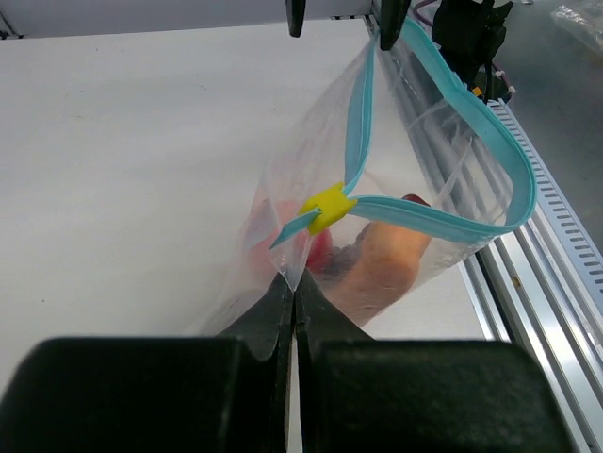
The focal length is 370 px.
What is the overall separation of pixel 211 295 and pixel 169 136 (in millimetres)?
261

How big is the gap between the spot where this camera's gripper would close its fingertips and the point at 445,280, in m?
0.308

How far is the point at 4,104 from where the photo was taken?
22.14 inches

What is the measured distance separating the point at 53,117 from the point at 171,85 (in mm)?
180

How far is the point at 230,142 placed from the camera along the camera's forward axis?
521mm

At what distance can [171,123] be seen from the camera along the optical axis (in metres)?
0.543

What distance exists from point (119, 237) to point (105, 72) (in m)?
0.339

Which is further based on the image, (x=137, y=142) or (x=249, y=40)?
(x=249, y=40)

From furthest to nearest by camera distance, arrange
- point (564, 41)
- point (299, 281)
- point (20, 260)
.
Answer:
point (564, 41) → point (20, 260) → point (299, 281)

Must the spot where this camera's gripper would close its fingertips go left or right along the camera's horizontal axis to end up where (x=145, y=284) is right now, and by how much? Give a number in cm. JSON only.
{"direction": "left", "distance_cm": 17.2}

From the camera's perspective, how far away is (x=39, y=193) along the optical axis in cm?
47.1

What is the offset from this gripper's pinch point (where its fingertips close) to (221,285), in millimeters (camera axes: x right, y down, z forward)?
(-87, 42, 255)

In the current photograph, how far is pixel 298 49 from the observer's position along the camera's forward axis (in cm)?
64.5

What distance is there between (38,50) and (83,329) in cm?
54.5

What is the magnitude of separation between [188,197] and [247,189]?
75mm

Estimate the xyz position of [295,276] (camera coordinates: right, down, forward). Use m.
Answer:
(-0.003, 0.016, 0.128)

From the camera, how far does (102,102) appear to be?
56.6 cm

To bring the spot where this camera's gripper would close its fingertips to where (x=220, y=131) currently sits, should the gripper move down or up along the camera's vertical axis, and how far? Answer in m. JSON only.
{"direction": "up", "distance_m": 0.162}

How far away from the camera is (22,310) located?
388 millimetres

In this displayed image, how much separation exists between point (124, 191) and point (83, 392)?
19.51 inches

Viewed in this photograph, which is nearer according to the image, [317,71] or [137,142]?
[137,142]

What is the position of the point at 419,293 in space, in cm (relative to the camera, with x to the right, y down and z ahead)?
(12.8, 6.9, 40.2)

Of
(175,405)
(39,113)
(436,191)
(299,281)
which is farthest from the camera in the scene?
(39,113)

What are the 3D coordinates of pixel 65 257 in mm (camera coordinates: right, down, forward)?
(-276, 32, 422)

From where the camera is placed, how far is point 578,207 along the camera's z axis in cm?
46.3

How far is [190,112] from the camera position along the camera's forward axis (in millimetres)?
555
